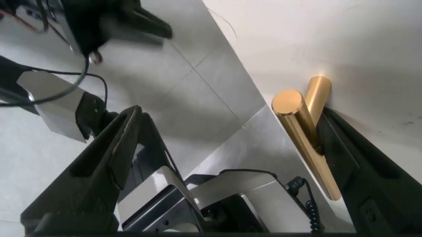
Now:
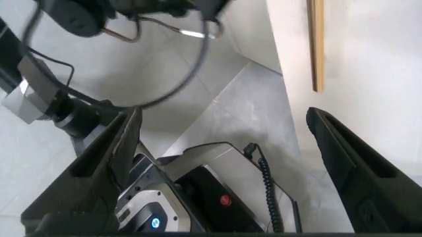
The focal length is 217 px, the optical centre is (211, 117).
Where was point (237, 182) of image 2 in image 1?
[275, 221]
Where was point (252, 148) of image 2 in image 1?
[299, 184]
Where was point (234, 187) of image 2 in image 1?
[271, 227]
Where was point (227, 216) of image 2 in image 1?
out of view
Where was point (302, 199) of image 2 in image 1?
out of view
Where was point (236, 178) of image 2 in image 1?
[275, 216]
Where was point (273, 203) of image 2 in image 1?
out of view
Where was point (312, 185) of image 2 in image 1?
out of view
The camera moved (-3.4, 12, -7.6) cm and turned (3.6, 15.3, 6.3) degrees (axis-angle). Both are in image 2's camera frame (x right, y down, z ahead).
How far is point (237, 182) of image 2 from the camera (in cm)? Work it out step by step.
Match in image 1: (275, 221)
Lens distortion: small
Without the rotation = (275, 221) rotated by (-3.6, -15.3, -6.3) degrees = (228, 228)
Parallax in y = 228 − 182 = 46 px
Pixels from centre = 228 − 117 = 111 px
Depth = (focal length × move down − pixels from centre × move ahead) ÷ parallax = (217 × 12 − 111 × (-7.6)) ÷ 46 = (2604 − (-843.6)) ÷ 46 = 3447.6 ÷ 46 = 74.9 cm
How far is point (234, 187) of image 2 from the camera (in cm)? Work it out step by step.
Match in image 1: (271, 227)
Lens distortion: small
Without the rotation = (271, 227) rotated by (-3.6, -15.3, -6.3) degrees = (225, 235)
Parallax in y = 235 − 187 = 48 px
Pixels from centre = 235 − 117 = 118 px
Depth = (focal length × move down − pixels from centre × move ahead) ÷ parallax = (217 × 12 − 118 × (-7.6)) ÷ 48 = (2604 − (-896.8)) ÷ 48 = 3500.8 ÷ 48 = 72.9 cm
